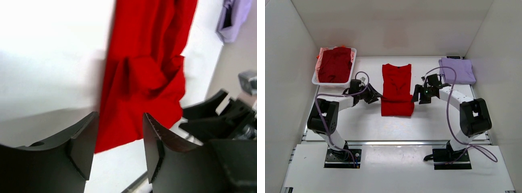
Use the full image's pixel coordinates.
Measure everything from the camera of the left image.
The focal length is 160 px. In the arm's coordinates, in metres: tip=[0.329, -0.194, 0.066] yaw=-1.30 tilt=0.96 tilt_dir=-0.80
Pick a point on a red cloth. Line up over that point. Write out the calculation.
Red cloth: pixel (144, 72)
Going straight down, the gripper lands at: (84, 99)
Error right in the image: about 0.074 m
Error up in the image: about 0.019 m
Image right, in the arm's axes = (cos(yaw), sin(yaw)) = (cos(-1.30), sin(-1.30)) = (0.267, -0.964)
Image up, in the arm's axes = (-sin(yaw), cos(yaw)) = (0.964, 0.267)
Move = error right * image right + error up * image up = 0.074 * (0.267, -0.964) + 0.019 * (0.964, 0.267) = (0.038, -0.066) m
Goal = tip + move = (0.329, -0.194) + (0.038, -0.066) = (0.367, -0.260) m
Length of the move = sqrt(0.038^2 + (-0.066)^2) = 0.076 m
Already lined up (within 0.02 m)? 0.076 >= 0.02, so no
